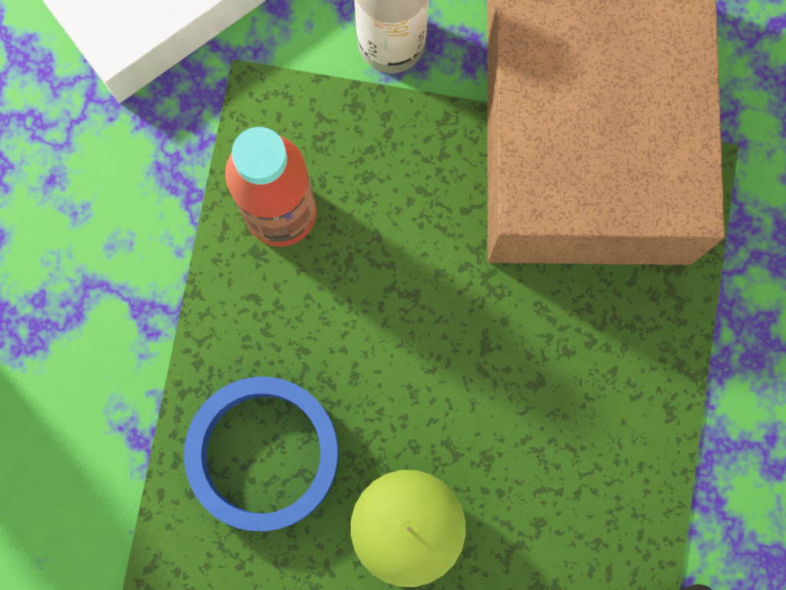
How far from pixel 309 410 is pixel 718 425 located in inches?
10.60

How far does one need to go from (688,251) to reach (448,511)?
0.225 meters

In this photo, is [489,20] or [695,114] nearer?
[695,114]

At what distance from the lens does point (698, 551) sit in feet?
2.621

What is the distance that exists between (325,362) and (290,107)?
178mm

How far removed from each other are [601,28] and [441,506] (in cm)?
31.0

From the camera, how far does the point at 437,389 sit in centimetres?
81.4

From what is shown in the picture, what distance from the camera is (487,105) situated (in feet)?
2.780

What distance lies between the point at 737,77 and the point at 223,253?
37.3cm

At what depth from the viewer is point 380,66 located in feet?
2.768

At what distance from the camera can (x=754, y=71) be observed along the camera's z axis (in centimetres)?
85.4

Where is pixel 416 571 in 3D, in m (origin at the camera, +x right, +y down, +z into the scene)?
(0.014, 0.165, 0.739)

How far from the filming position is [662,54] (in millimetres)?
764

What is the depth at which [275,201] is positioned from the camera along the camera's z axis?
72.6 centimetres

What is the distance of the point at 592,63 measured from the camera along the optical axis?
2.502ft

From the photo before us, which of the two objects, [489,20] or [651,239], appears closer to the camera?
[651,239]

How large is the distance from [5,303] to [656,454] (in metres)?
0.443

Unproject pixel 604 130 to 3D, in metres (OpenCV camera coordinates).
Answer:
(0.130, -0.100, 0.755)

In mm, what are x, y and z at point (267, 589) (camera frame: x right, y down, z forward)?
(-81, 189, 792)

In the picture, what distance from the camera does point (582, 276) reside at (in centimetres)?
82.7
